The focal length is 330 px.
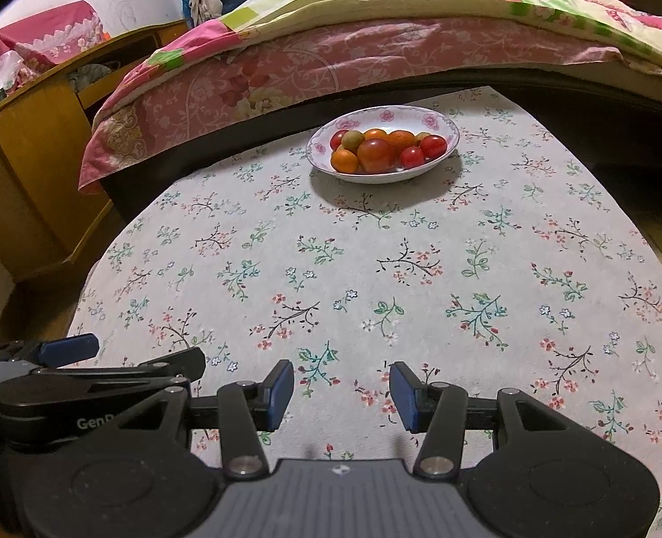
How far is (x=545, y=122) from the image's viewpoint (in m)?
0.438

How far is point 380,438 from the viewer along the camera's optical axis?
0.182 m

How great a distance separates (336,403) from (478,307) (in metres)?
0.126

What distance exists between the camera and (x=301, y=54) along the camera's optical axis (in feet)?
1.306

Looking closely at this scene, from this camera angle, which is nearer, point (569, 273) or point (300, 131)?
point (569, 273)

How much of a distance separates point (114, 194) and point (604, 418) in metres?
0.749

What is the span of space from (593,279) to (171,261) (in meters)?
0.429

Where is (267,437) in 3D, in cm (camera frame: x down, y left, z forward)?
(11.3, 4.4, 19.7)

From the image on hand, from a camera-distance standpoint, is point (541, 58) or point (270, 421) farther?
point (541, 58)

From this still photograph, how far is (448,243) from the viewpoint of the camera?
27.4 cm

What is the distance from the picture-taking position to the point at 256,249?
1.067 feet

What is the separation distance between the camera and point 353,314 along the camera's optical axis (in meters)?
0.249

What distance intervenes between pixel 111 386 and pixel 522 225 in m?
0.324

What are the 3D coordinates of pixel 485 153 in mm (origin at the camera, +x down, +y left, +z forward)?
(-144, -187, 351)

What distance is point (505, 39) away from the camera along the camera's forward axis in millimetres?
351

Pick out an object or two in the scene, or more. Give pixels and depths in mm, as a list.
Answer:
- fruit [384,149]: 326 mm
- bed [360,50]: 391 mm
- bowl [443,125]: 362 mm

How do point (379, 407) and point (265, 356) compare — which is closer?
point (379, 407)

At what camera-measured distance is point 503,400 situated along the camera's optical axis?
7.8 centimetres
